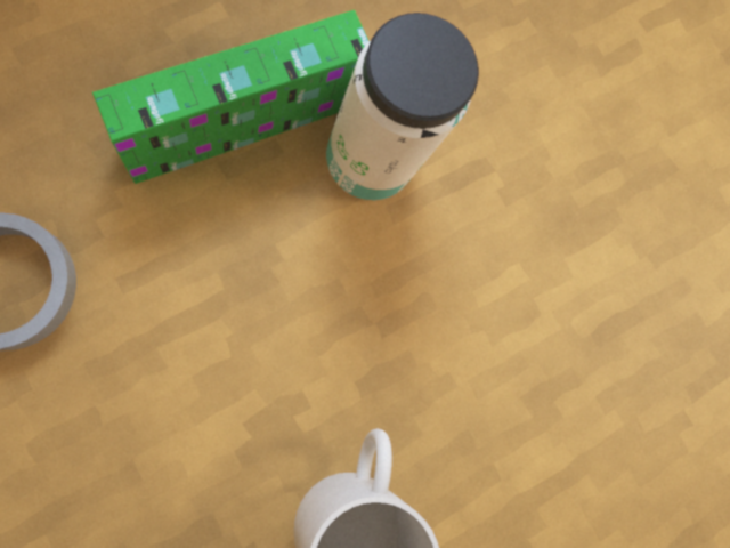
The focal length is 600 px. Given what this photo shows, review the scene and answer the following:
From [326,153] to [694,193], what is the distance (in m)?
0.328

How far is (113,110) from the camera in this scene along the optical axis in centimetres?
37.2

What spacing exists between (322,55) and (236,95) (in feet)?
0.216

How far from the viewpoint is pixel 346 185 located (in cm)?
46.8

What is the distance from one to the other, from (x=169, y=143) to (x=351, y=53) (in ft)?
0.462

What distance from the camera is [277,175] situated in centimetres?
47.6

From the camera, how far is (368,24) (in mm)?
515

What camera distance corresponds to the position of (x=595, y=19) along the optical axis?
1.838ft

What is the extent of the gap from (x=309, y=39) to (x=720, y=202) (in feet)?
1.286

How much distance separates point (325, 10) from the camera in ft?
1.670

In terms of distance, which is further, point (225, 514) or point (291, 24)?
point (291, 24)

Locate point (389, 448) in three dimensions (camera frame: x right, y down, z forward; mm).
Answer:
(15, 111, 383)

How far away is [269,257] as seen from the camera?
46.4 centimetres

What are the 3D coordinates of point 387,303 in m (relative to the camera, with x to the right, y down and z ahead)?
(0.017, 0.023, 0.476)

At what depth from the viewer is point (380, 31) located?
0.344 m

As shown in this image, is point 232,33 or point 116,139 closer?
point 116,139
